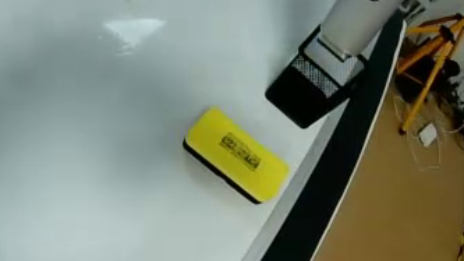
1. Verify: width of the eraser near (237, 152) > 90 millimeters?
no
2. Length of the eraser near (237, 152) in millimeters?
114 millimeters
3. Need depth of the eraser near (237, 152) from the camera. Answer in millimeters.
302 millimeters
